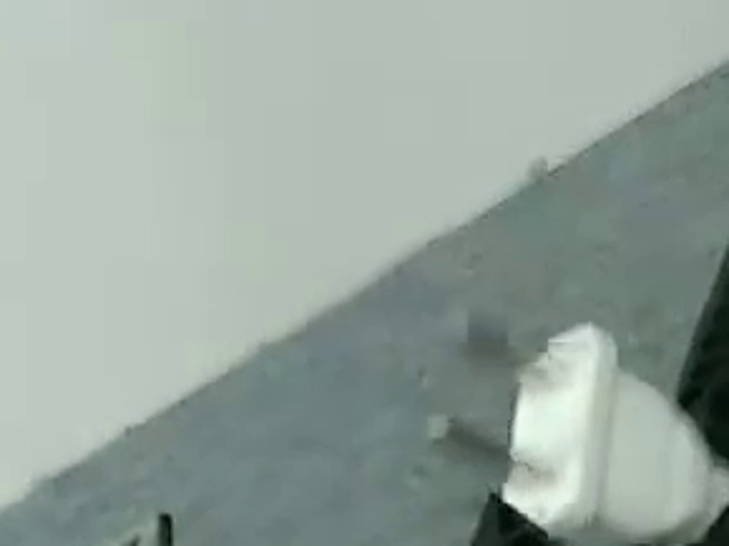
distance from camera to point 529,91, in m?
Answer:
approx. 0.631 m
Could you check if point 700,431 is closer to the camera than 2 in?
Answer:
no
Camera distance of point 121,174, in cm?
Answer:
approx. 51.5 cm
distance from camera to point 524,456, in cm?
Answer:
approx. 13.5 cm
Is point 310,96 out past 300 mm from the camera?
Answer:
yes
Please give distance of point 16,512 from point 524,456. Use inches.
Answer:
approx. 17.1 in
